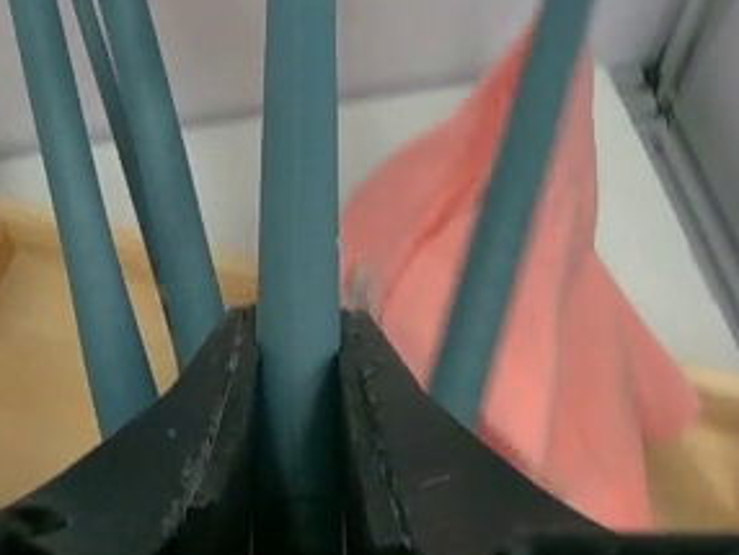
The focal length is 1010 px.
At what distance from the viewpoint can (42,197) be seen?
780 millimetres

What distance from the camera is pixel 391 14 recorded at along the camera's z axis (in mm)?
731

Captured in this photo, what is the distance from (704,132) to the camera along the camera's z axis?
0.852m

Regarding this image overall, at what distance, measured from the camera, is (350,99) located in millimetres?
792

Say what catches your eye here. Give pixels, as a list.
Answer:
- hanger (298,6)

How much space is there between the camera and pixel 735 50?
0.786 metres

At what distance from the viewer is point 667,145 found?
0.872 m

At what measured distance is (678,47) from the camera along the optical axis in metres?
0.826

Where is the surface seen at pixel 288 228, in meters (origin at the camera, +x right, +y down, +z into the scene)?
(-0.011, -0.007, 0.136)

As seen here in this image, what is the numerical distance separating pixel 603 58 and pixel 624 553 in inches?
32.57

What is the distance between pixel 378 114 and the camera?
2.634 feet

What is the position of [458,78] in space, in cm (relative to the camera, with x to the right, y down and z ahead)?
(6.8, -15.4, 80.1)
